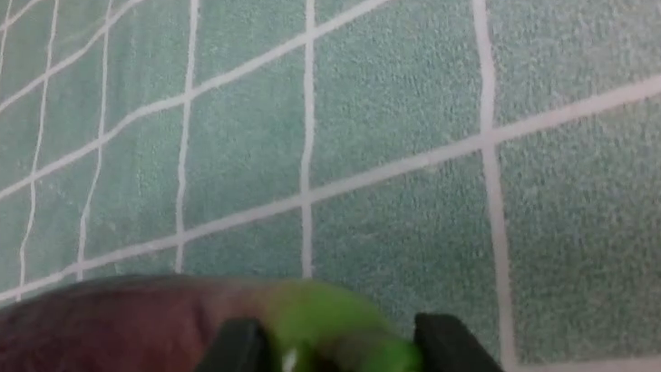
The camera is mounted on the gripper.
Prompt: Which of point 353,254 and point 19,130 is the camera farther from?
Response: Point 19,130.

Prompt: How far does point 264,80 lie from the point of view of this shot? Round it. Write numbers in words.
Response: Twenty centimetres.

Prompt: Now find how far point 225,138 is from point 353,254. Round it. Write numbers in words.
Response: Six centimetres.

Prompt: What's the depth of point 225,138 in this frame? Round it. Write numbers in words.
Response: Twenty centimetres.

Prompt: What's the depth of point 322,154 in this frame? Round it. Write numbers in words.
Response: Seventeen centimetres.

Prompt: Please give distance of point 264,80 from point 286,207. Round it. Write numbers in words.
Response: Four centimetres.

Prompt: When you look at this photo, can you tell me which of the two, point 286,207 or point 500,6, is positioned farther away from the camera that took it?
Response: Point 286,207.

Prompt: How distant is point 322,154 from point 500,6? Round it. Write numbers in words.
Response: Five centimetres.

